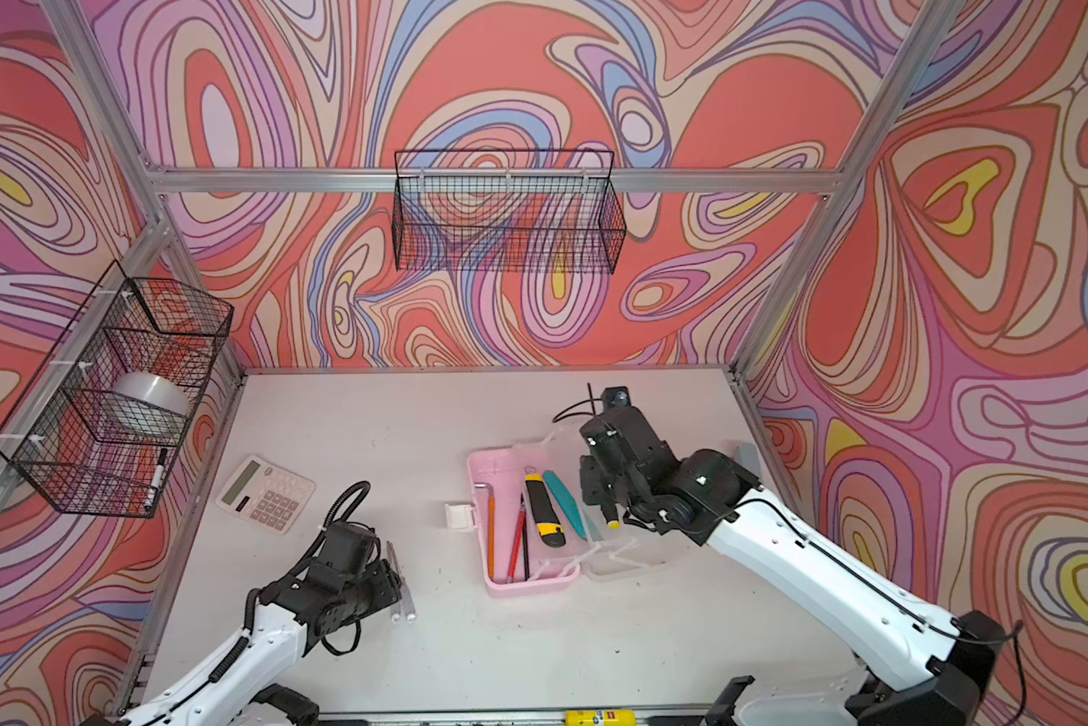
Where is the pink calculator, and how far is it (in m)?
(262, 491), 0.999 m
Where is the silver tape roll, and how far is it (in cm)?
(146, 393), 75.0 cm
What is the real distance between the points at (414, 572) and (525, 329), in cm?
59.3
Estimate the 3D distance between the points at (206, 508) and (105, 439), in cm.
27.1
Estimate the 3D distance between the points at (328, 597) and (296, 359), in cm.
77.5
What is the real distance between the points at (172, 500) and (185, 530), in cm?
6.5
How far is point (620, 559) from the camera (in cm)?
83.8
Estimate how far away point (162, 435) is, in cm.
75.4
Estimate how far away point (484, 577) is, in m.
0.844
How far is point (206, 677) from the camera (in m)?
0.482
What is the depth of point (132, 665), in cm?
87.2
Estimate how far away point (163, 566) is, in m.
0.980
